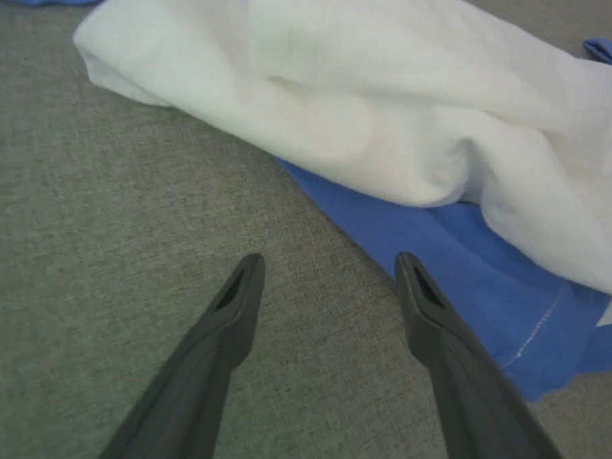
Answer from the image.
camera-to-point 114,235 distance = 0.11 m
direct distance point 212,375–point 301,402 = 0.05 m
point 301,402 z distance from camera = 0.11 m
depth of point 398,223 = 0.12 m
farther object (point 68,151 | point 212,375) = Point 68,151
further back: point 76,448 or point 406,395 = Point 406,395
